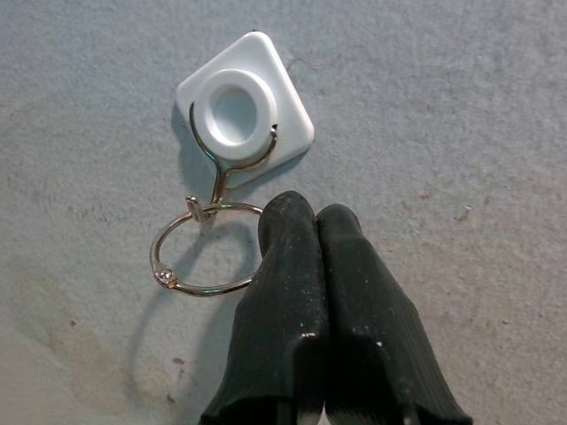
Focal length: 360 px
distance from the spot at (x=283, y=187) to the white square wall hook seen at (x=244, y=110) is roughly 2.8cm
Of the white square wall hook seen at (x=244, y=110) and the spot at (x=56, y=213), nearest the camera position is the white square wall hook seen at (x=244, y=110).
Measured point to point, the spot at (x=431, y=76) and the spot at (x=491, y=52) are 1.5cm apart.
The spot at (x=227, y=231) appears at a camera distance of 13.5cm.
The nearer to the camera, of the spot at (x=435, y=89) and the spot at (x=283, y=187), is the spot at (x=435, y=89).
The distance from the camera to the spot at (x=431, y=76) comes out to 9.6cm.
